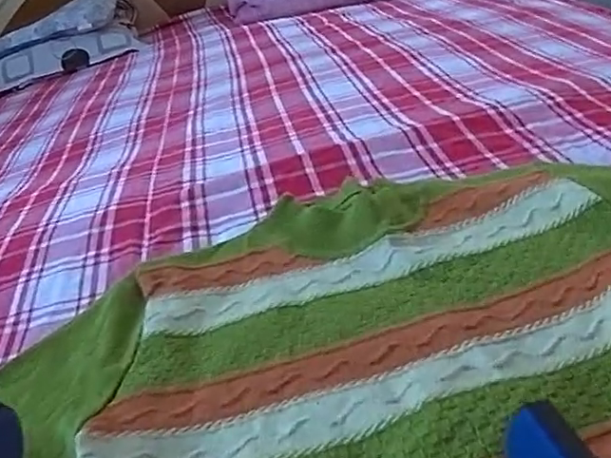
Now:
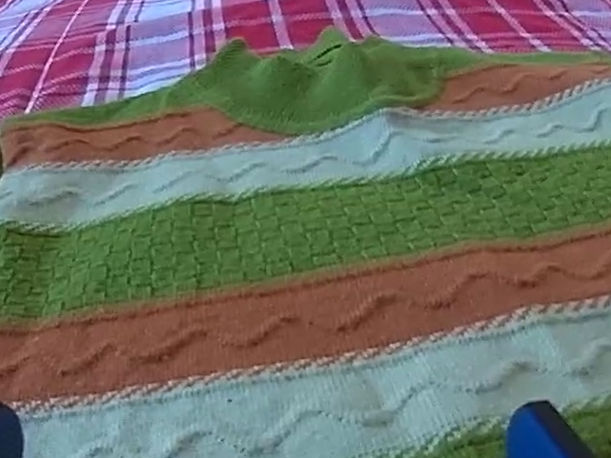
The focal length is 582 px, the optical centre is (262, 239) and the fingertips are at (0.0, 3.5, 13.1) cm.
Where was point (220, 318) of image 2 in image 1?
[306, 367]
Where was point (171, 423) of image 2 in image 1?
[288, 419]
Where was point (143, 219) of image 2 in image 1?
[249, 320]
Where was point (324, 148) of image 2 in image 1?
[353, 265]
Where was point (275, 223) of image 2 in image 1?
[328, 314]
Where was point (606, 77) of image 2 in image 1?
[537, 184]
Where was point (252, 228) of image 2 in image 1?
[316, 318]
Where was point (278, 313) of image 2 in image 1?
[337, 360]
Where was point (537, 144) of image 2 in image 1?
[486, 243]
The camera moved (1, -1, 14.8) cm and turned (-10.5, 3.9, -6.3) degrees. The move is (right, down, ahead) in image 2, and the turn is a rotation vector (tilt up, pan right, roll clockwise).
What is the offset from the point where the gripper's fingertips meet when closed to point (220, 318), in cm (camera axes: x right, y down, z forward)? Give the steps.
In image 1: (306, 367)
Lens distortion: too large to triangulate
Estimated depth: about 16.8 cm
Right of the camera = (x - centre x) * depth / focal length = (220 - 262) * 16.8 / 582 = -1.2 cm
Down from the camera = (y - centre y) * depth / focal length = (318 - 239) * 16.8 / 582 = 2.3 cm
Offset = (right, down, depth) - fingertips = (-1.2, 2.3, 16.8) - (0.0, 3.5, 13.1) = (-1.2, -1.2, 3.7) cm
Would the fingertips close on that exact spot? no
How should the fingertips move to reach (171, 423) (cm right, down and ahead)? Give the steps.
In image 1: (288, 419)
Lens distortion: small
Corrected for the turn = (288, 419) rotated by (10.5, -3.9, 6.3) degrees = (235, 307)
Disparity in y = 307 - 423 = -116 px
Pixels from centre = 307 - 239 = 68 px
Depth = (focal length * move down - pixels from centre * move ahead) / disparity = (582 * (-1) - 68 * 14.8) / (-116) = (-582 - 1006.4) / (-116) = -1588.4 / (-116) = 13.7 cm
Right of the camera: about -2.2 cm
Down from the camera: about 4.5 cm
Offset = (right, down, depth) - fingertips = (-2.2, 4.5, 13.7) - (0.0, 3.5, 13.1) = (-2.2, 1.0, 0.6) cm
Would the fingertips close on that exact spot? maybe
